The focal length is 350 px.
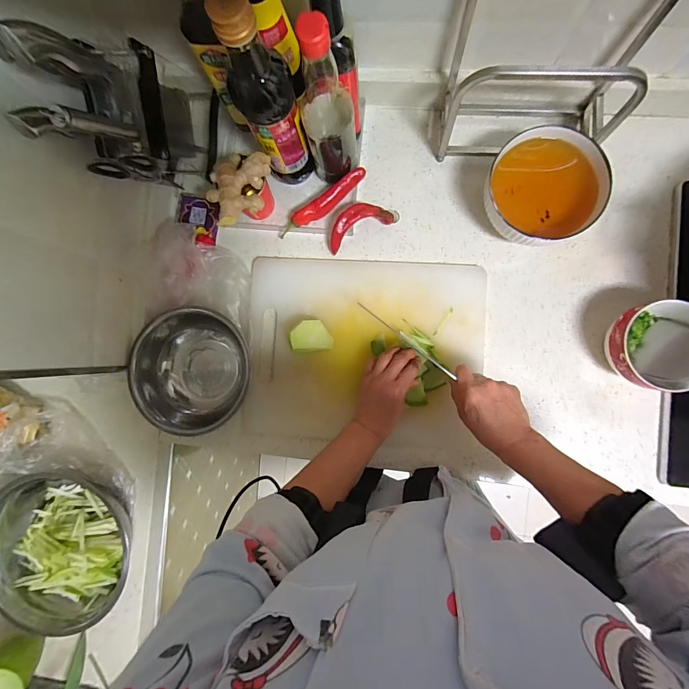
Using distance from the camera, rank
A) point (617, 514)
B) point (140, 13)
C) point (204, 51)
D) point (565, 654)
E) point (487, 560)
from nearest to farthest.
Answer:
point (565, 654) < point (487, 560) < point (617, 514) < point (204, 51) < point (140, 13)

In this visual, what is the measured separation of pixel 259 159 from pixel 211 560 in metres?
0.468

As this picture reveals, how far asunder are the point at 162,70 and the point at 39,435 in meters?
0.617

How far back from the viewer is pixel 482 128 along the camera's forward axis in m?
0.560

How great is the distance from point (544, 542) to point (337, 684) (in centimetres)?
26.6

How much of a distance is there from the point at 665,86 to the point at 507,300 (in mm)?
357

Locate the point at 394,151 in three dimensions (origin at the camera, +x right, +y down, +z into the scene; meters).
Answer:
(0.081, -0.315, 0.569)

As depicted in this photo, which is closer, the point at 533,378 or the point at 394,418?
the point at 394,418

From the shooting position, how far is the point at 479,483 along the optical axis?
82.4 cm

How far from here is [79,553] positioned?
1.730ft

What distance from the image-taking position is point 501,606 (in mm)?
200

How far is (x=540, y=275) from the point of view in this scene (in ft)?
1.795

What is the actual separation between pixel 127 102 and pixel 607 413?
0.766 metres

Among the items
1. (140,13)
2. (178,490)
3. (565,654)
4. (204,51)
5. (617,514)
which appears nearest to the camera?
(565,654)

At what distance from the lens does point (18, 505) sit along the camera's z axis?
0.576m

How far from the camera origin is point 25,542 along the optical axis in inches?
21.52

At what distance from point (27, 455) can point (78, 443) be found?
65 mm

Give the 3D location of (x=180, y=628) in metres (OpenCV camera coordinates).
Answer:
(-0.107, 0.184, 0.230)

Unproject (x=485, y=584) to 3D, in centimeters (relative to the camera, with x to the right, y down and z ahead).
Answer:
(8.6, 14.6, 21.4)

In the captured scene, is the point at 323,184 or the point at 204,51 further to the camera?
the point at 323,184

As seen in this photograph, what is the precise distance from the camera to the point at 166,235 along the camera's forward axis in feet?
1.669

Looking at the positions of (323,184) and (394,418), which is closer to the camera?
(394,418)

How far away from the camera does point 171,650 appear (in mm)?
213
